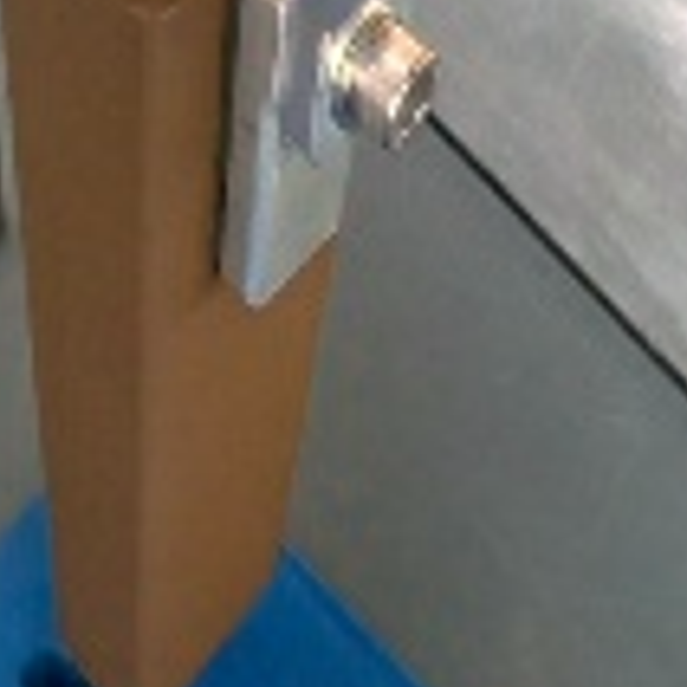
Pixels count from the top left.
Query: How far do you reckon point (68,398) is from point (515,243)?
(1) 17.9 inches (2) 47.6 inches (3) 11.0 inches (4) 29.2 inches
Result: 3
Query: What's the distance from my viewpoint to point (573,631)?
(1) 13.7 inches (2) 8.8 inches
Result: 1
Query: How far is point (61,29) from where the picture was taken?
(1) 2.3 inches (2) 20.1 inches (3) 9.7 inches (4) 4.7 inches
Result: 4
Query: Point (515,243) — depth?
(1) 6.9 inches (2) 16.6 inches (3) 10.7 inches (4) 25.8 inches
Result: 2
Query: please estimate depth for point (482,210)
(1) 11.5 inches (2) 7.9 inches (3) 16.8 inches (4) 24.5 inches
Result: 3
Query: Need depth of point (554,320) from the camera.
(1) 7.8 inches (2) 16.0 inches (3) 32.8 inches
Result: 2
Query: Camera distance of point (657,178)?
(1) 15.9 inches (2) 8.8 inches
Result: 1
